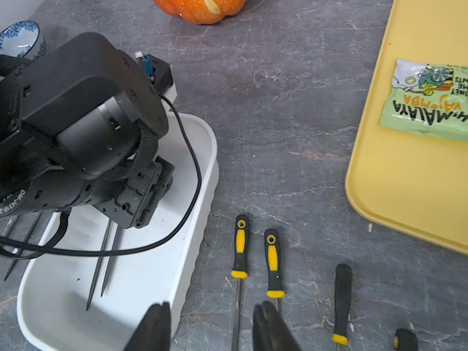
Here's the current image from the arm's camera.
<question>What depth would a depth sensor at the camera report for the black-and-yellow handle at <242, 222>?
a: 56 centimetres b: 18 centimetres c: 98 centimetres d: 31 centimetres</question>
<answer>d</answer>
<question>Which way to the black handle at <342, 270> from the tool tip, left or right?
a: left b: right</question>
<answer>b</answer>
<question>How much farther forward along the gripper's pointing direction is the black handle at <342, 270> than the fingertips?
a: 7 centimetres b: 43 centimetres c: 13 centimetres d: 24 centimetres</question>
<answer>c</answer>
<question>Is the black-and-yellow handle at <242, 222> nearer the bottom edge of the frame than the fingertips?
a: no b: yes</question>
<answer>a</answer>
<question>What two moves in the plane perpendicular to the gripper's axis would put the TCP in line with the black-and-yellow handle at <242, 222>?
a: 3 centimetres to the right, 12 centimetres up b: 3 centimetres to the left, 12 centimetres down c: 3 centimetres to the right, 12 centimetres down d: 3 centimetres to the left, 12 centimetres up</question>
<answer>c</answer>
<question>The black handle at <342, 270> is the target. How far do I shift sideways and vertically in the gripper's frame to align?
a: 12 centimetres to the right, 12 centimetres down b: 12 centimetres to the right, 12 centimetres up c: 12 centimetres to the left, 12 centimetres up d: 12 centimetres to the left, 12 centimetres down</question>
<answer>a</answer>
